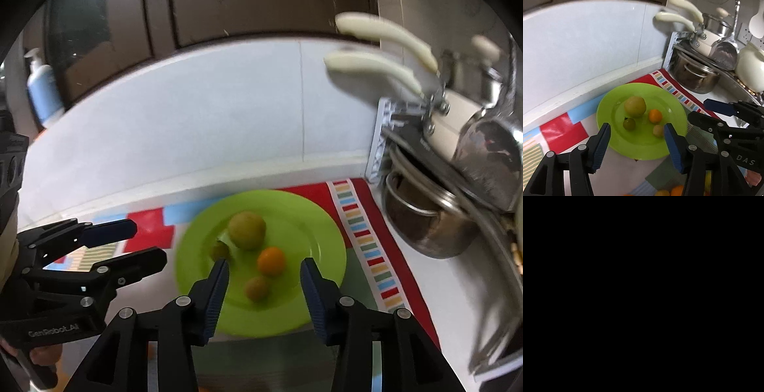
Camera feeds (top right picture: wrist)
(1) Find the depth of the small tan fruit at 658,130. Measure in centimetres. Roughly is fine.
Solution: It's about 24 cm away.
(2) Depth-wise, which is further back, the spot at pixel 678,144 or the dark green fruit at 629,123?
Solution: The dark green fruit at 629,123 is more distant.
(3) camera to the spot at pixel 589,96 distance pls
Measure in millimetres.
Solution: Looks like 269 mm.
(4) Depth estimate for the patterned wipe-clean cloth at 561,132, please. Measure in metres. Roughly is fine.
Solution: Its depth is about 0.21 m.
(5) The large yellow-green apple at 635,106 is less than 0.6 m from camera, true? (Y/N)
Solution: Y.
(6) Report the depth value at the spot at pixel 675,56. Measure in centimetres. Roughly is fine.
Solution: Looks like 43 cm.
